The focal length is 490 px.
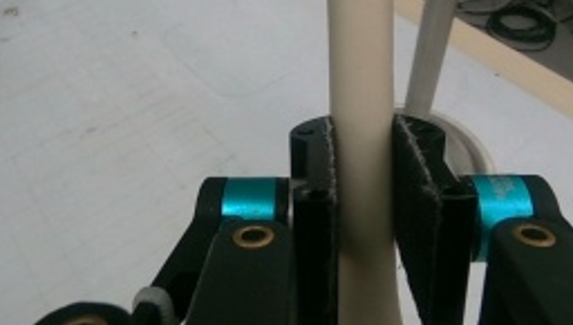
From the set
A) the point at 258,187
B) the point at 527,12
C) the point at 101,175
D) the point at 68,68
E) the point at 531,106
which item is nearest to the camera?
the point at 258,187

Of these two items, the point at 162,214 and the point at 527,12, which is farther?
the point at 527,12

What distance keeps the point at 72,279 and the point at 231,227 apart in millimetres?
316

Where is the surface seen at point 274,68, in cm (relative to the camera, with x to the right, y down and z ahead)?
(-1.1, -9.4, 48.5)

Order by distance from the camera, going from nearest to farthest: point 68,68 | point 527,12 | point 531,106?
point 531,106 < point 68,68 < point 527,12

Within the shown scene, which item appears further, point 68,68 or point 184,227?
point 68,68

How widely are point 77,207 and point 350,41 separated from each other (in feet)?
1.115

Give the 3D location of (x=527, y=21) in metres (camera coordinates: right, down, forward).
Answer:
(0.837, -0.490, 1.620)

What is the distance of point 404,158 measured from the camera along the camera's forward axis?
9.3 cm

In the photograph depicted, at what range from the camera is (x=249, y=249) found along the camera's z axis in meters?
0.066

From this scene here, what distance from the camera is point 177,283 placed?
0.073 m

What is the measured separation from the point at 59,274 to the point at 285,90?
0.242 m

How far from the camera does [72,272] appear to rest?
34.8cm

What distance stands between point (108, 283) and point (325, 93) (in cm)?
24.6

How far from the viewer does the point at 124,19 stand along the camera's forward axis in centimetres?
54.8

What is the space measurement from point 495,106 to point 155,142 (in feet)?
1.012

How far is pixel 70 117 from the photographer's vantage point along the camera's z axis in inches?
17.60

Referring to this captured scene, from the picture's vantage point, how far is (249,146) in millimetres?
418

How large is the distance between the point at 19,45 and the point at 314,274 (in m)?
0.544

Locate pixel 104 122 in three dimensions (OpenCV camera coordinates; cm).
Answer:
(-16.2, -3.7, 44.2)

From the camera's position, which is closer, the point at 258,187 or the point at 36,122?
the point at 258,187

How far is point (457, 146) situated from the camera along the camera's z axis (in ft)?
1.308

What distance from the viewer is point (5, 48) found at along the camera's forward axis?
1.701 feet
